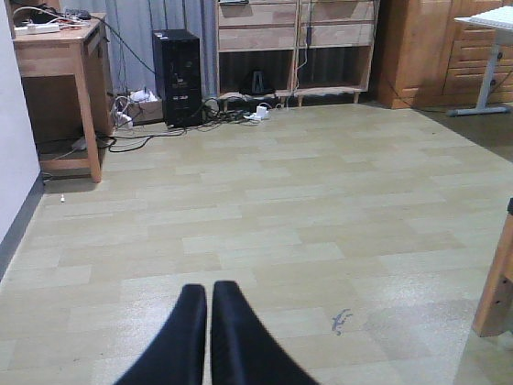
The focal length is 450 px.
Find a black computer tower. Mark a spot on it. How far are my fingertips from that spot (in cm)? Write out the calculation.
Where the fingertips would meet: pixel (212, 314), depth ≈ 12.0 cm
Black computer tower: pixel (176, 46), depth ≈ 288.9 cm
Forward = object depth − fingertip depth = 288.9 − 12.0 = 276.9 cm
Right of the fingertips ≈ -22.3 cm
Down from the fingertips ≈ -101.6 cm
Total distance = √(forward² + right² + down²) = √(276.9² + (-22.3)² + (-101.6)²) = 295.8 cm
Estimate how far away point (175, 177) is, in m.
2.42
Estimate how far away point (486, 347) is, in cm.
129.4
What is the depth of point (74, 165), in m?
2.33
